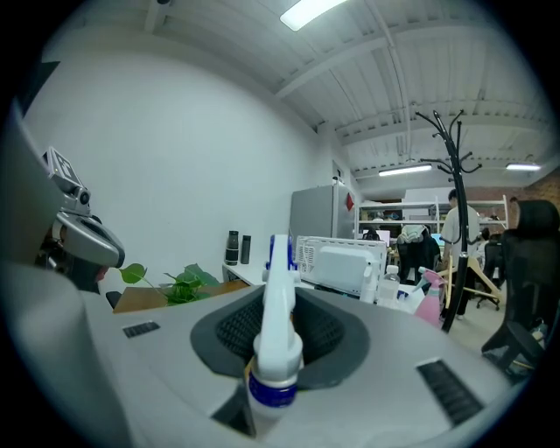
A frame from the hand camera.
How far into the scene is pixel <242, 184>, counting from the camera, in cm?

103.3cm

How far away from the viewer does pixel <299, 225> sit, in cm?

130.8cm

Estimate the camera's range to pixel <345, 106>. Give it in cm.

138.3cm

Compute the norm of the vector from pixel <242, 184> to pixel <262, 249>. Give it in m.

0.596m

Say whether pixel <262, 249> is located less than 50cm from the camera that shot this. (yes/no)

no

